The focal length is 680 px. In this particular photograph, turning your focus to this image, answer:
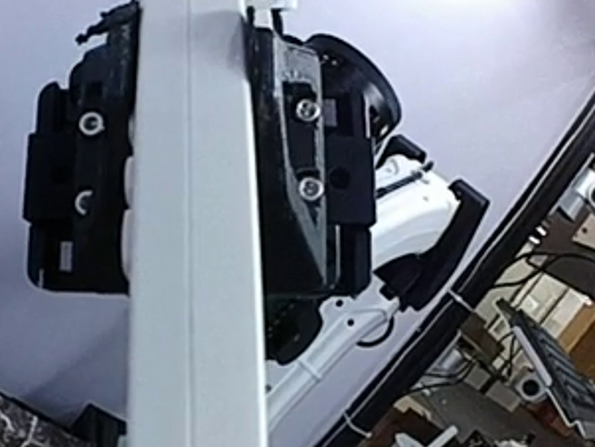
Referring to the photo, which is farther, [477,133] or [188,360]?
[477,133]

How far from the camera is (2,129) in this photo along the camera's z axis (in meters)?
0.630

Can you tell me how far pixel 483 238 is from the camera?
79.8 cm

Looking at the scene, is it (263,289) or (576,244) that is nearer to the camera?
(263,289)

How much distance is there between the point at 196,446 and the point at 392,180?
0.399 metres

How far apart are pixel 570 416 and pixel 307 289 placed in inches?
25.24

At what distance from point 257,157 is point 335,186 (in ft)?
0.266

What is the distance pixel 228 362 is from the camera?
0.094 meters

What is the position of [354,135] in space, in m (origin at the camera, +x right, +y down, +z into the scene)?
(0.018, -0.028, 0.215)

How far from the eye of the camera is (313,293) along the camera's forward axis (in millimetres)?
174

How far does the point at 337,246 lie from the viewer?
0.205m

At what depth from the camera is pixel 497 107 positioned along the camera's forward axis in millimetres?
750

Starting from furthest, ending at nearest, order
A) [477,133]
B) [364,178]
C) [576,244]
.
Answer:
[576,244], [477,133], [364,178]

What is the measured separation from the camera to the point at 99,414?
737 mm

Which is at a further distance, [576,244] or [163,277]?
[576,244]

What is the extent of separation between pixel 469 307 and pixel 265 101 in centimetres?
72.3

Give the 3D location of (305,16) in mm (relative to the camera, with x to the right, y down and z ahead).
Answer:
(12, -208, 667)

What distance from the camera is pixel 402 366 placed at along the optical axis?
81.6 centimetres

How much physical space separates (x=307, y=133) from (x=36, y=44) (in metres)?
0.526

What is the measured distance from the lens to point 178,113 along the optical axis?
109 millimetres

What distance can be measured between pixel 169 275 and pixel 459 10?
0.682 metres

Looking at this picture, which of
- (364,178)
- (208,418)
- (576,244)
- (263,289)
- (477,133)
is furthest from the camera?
(576,244)

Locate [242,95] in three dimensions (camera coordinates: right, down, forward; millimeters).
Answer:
(-9, -21, 113)
